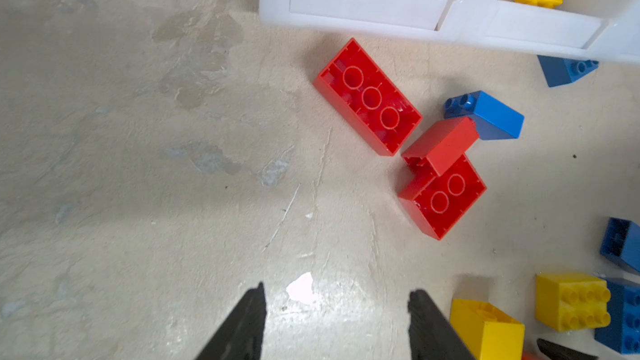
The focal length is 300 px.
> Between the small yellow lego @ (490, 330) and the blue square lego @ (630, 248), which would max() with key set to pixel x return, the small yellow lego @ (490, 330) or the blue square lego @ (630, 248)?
the blue square lego
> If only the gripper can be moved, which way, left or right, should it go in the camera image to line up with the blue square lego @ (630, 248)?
right
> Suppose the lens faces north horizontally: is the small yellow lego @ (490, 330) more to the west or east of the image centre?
east
